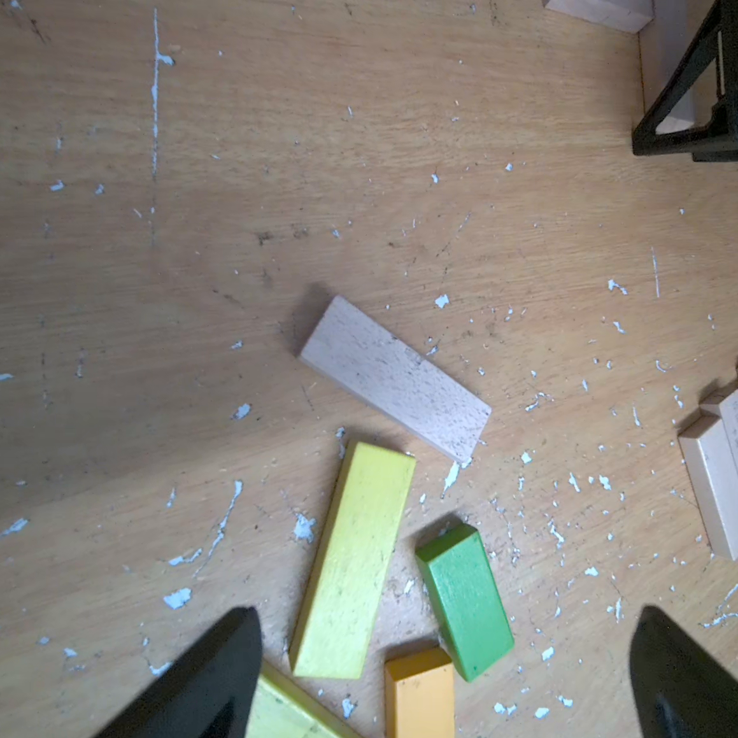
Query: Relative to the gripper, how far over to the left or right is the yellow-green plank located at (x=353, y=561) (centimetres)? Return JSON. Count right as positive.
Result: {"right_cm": -3}
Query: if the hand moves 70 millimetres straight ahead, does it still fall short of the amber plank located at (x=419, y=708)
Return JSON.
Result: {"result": false}
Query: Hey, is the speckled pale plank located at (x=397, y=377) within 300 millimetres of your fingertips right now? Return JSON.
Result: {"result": true}
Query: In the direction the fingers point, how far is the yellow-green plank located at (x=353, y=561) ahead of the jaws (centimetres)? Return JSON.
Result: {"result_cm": 7}
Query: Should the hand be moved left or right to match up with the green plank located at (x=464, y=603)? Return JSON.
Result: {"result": "right"}
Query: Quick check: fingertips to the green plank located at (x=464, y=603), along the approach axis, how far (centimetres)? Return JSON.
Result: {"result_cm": 7}
